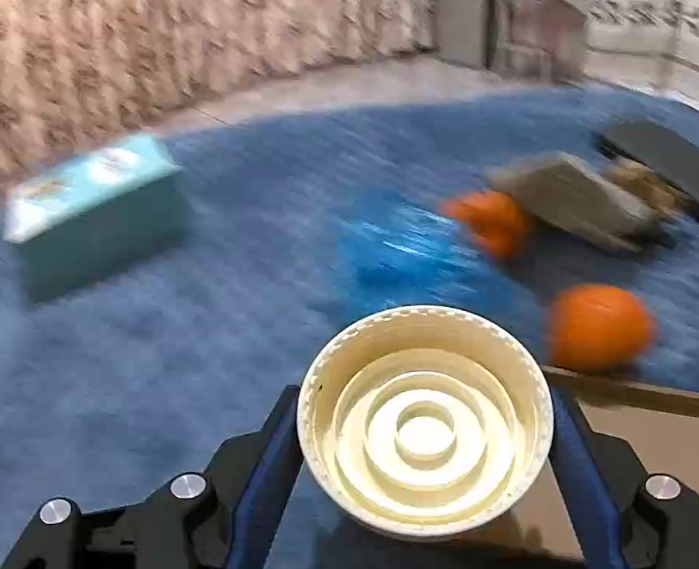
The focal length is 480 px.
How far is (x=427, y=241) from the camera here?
0.592 ft

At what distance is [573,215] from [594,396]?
10.3 cm

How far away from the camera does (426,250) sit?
0.582 feet

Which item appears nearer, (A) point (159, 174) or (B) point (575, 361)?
(B) point (575, 361)

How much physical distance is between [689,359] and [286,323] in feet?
0.61

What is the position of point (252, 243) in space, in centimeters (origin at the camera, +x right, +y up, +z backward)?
(-5.6, 2.3, -27.0)

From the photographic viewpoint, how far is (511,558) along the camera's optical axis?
4.91 inches

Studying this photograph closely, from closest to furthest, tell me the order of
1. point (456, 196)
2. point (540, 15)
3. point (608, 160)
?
1. point (456, 196)
2. point (608, 160)
3. point (540, 15)

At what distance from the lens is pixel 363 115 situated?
385 millimetres

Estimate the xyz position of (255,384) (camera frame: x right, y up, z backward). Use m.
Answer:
(-0.040, -0.041, -0.193)

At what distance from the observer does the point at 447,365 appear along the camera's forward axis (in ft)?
0.42

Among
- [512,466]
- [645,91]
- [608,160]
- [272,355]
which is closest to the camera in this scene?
[512,466]

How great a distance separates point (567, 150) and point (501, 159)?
61 millimetres

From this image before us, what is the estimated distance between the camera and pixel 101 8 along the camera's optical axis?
5.527 feet

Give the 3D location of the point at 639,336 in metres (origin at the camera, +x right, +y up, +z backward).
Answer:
(0.110, -0.021, -0.159)

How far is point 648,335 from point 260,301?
0.577ft

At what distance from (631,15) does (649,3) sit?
10.9cm

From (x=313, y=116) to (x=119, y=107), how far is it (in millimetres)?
2059

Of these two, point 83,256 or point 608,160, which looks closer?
point 83,256

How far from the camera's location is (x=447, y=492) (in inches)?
3.98

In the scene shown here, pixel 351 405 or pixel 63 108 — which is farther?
pixel 63 108

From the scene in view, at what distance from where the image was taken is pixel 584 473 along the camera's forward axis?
0.08 metres

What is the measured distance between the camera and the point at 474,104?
0.40 m
